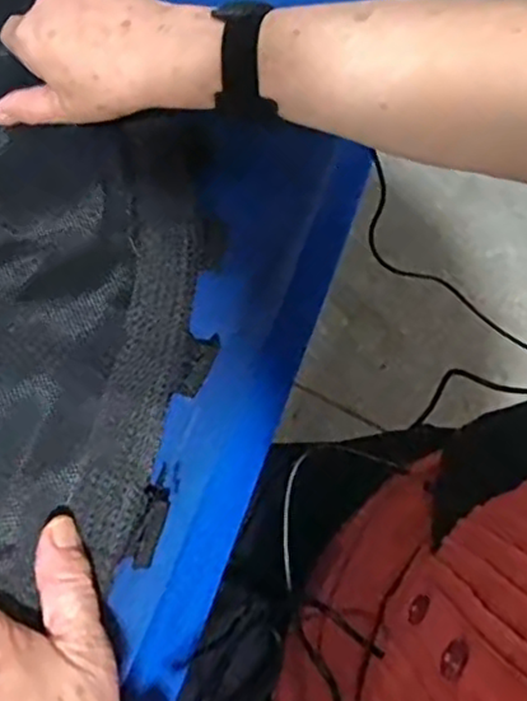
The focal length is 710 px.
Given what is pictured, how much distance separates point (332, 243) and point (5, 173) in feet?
0.79

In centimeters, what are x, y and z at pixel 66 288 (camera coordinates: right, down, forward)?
(-11.9, -4.2, 43.2)

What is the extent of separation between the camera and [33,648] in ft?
1.19

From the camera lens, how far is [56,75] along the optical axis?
0.39 m

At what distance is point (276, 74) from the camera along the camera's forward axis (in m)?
0.35

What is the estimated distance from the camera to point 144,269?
0.43 metres

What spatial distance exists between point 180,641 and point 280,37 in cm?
36.0

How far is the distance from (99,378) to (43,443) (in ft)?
0.15

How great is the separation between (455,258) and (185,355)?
96.5 cm

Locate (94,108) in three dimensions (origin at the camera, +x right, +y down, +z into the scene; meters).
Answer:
(-0.102, -0.148, 0.405)

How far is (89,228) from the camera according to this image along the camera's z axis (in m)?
0.44

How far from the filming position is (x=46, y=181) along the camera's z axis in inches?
17.53

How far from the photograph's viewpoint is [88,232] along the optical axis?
1.440 feet

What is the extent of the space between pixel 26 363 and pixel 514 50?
310 millimetres

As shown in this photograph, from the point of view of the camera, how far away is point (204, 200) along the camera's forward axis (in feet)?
1.50

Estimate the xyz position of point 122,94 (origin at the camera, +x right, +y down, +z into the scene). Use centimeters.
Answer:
(-8.2, -15.0, 38.8)

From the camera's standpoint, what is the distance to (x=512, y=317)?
4.234 feet
